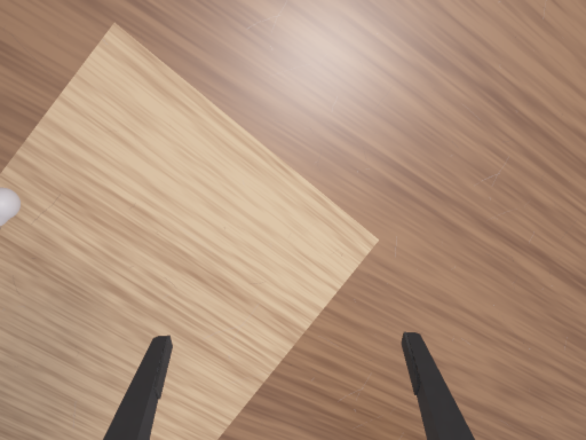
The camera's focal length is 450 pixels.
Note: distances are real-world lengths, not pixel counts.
- distance the spot at pixel (x=48, y=6) to the spot at pixel (x=94, y=195): 0.123 m.
- nearer the camera, the spot at pixel (x=551, y=212) or the spot at pixel (x=10, y=198): The spot at pixel (x=10, y=198).
- sensor-to-spot at pixel (x=300, y=350) distance: 0.385 m.
